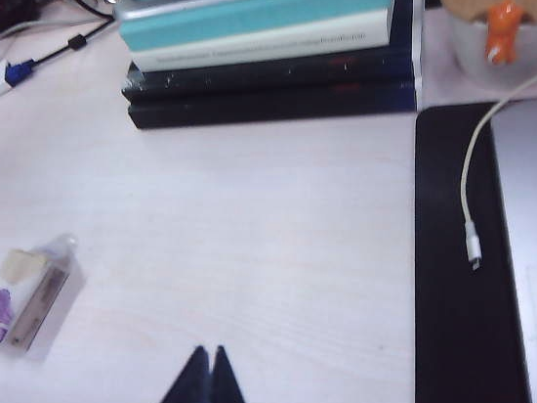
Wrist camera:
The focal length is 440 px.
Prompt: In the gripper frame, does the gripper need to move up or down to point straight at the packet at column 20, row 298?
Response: down

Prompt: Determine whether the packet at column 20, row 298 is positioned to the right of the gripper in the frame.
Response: no

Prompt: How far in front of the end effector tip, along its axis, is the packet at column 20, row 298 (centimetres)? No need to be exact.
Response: 20

